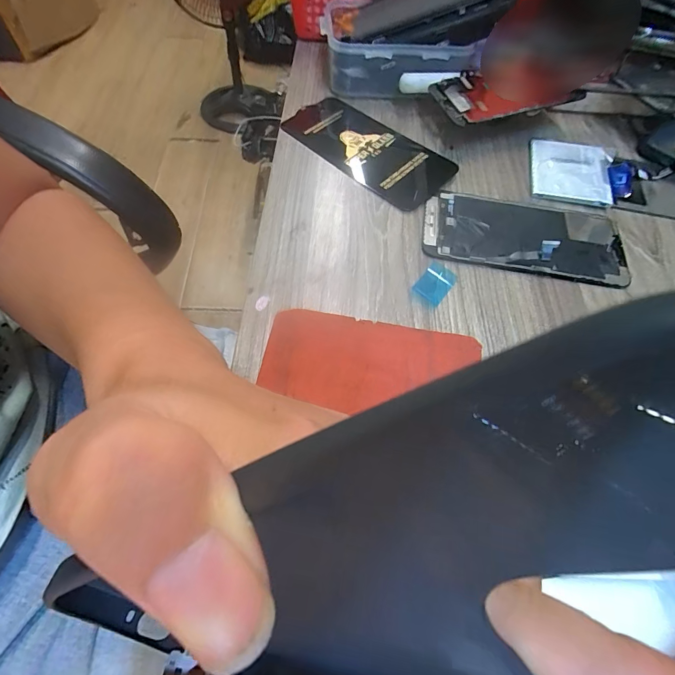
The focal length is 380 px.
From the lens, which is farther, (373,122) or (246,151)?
(246,151)

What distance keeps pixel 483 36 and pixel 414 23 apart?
0.208ft

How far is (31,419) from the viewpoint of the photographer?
300mm

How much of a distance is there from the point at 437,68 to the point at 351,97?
0.084 m

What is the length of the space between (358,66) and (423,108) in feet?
0.234

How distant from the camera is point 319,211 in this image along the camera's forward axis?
0.307 metres

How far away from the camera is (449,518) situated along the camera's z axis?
5.9 centimetres

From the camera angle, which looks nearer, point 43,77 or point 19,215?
point 19,215

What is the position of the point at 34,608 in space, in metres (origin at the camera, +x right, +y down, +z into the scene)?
(-0.225, 0.202, 0.283)

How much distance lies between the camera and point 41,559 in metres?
0.299

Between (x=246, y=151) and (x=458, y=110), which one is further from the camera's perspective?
(x=246, y=151)

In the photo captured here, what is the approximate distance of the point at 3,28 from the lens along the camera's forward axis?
1508 millimetres

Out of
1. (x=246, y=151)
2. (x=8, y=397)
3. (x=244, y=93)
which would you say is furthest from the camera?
(x=244, y=93)

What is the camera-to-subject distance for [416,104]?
37.0 cm

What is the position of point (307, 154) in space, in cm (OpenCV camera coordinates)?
(-2.7, -16.3, 34.0)

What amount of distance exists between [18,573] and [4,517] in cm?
5.5

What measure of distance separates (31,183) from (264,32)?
1.788 m

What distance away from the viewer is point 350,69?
1.167ft

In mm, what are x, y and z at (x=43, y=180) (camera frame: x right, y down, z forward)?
(-217, -116, 281)

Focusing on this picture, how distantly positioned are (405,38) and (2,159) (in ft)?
1.060

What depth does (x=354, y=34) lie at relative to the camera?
1.122 ft

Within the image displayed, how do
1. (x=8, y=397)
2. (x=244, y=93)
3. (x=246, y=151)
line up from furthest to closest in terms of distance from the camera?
(x=244, y=93) → (x=246, y=151) → (x=8, y=397)

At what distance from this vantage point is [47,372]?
333 mm
